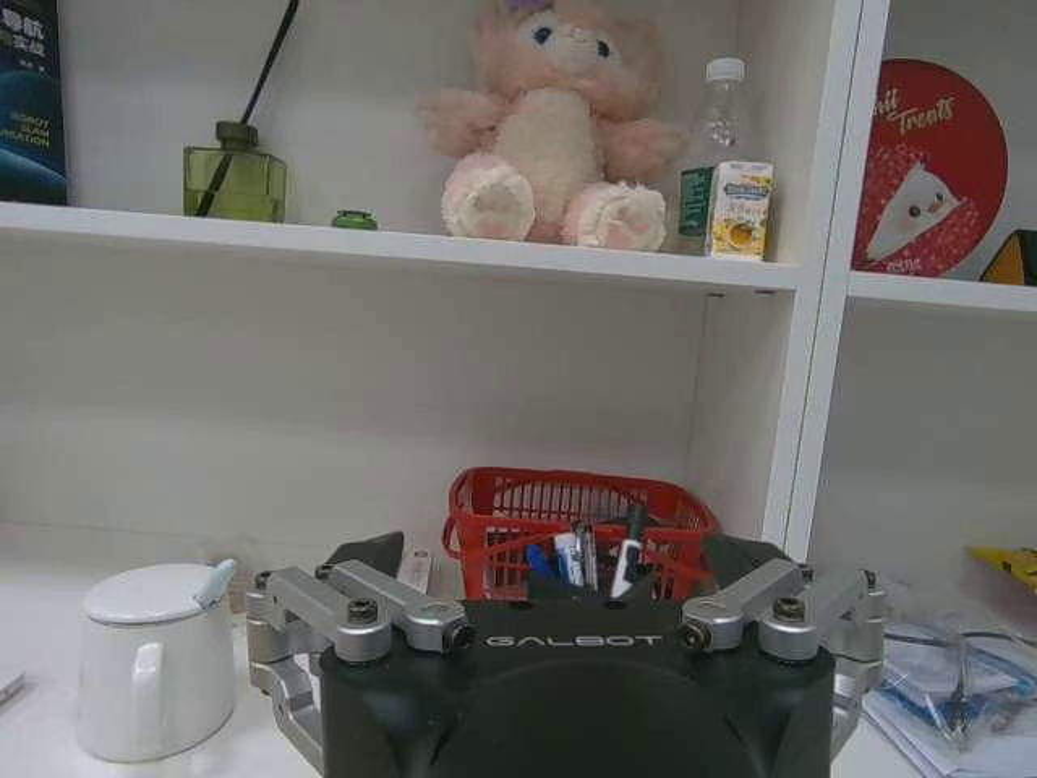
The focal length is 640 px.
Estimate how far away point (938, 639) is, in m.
0.53
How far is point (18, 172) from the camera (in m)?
0.63
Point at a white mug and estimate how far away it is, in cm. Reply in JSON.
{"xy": [156, 671], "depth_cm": 36.6}
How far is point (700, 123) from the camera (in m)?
0.56
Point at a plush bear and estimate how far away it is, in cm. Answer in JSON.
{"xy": [559, 149], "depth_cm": 56.2}
